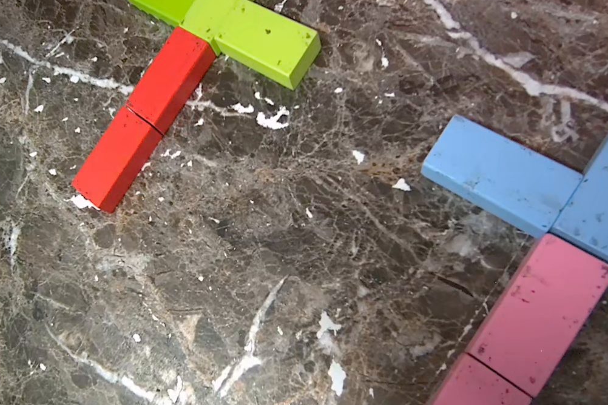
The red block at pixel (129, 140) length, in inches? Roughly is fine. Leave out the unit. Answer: 2
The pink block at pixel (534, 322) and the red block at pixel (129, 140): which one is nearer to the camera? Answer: pink block
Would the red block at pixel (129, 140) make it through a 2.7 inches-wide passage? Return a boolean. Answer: True
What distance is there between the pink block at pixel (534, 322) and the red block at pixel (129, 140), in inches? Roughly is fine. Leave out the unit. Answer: 9
